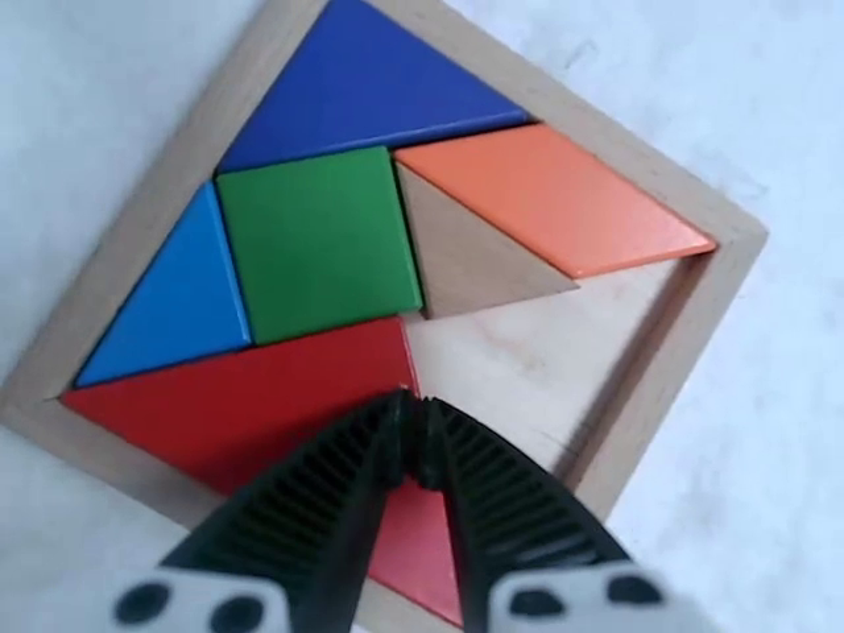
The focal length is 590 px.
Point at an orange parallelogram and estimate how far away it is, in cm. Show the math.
Position in the image: (553, 197)
Edge pixels: (523, 246), (585, 151)
Span in pixels = √((585 - 523)² + (246 - 151)²) = 113 px
Physical span ≈ 2.8 cm
Distance = focal length · physical span / span in pixels = 590 · 2.8 / 113 = 14.6 cm
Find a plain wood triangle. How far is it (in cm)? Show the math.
Position in the image: (462, 264)
Edge pixels: (428, 315), (490, 225)
Span in pixels = √((490 - 428)² + (315 - 225)²) = 109 px
Physical span ≈ 2.6 cm
Distance = focal length · physical span / span in pixels = 590 · 2.6 / 109 = 14.1 cm
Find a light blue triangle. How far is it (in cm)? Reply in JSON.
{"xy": [178, 303], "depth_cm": 13.0}
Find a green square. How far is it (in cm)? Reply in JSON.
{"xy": [317, 238], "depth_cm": 13.4}
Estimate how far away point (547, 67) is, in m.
0.153
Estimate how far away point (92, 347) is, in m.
0.131
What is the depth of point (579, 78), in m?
0.155
